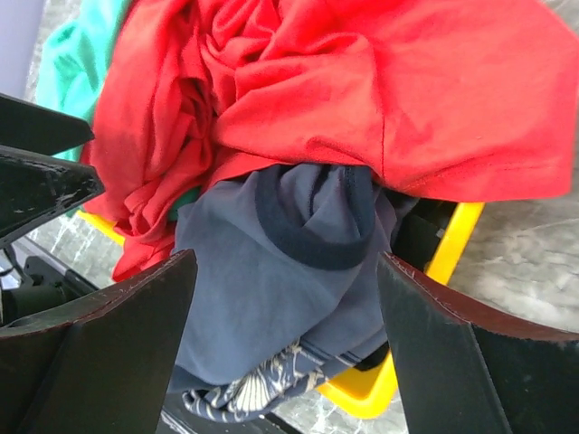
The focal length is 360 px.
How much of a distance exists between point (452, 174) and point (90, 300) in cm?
17.2

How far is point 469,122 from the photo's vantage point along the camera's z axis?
0.180 meters

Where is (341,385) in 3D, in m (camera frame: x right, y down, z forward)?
(0.028, 0.107, 0.222)

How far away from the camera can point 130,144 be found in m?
0.237

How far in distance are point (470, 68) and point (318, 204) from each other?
0.350 feet

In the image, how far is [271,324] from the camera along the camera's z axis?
187 millimetres

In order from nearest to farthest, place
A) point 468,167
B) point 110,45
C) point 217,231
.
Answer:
point 468,167 < point 217,231 < point 110,45

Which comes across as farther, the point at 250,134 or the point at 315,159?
the point at 250,134

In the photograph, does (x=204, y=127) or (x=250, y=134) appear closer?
(x=250, y=134)

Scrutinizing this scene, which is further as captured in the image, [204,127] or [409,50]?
[204,127]

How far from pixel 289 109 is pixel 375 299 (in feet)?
0.381

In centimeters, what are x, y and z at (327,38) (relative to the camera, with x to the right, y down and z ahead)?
(1.8, -10.1, 20.1)

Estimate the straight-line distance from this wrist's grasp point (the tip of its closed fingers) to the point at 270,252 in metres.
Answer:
0.037

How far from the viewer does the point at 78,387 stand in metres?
0.071

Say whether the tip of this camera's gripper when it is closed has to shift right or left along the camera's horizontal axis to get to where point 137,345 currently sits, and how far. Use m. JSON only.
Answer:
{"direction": "left", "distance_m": 0.038}

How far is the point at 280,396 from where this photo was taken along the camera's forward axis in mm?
198

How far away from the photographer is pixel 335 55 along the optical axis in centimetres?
19.8

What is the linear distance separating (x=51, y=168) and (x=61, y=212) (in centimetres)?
1.9

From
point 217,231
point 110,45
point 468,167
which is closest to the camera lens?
point 468,167

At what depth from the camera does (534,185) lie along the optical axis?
7.20 inches

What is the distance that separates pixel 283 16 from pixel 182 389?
23.6 centimetres

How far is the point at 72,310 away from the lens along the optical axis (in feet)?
0.276

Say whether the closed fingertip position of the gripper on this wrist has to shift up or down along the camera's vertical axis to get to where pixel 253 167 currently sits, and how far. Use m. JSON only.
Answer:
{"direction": "up", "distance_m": 0.048}

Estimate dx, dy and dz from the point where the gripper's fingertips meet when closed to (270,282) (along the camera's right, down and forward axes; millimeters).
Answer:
(-8, 17, 37)

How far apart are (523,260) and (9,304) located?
509 mm

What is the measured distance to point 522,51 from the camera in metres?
0.177

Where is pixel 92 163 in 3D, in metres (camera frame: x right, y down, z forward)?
(-0.145, -0.037, 0.251)
